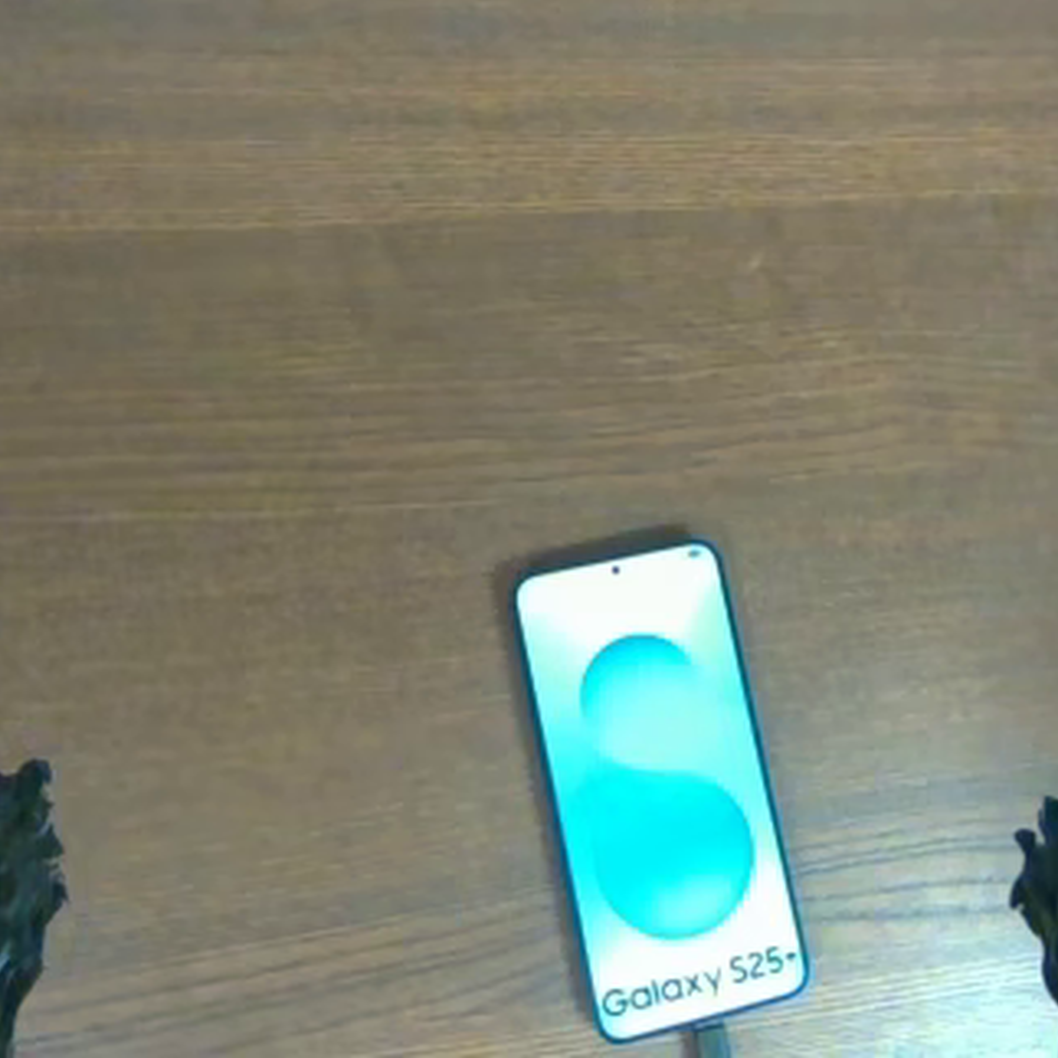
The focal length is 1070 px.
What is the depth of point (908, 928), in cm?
37.8
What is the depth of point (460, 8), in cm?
40.4
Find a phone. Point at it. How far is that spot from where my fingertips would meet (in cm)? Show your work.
Where the fingertips would meet: at (550, 846), depth ≈ 9.5 cm
Phone: at (673, 846), depth ≈ 36.0 cm
Forward = object depth - fingertip depth = 36.0 - 9.5 = 26.5 cm
Right of the fingertips ≈ 3.9 cm
Down from the fingertips ≈ 9.4 cm
Total distance = √(forward² + right² + down²) = √(26.5² + 3.9² + 9.4²) = 28.4 cm
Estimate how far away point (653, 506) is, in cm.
38.7
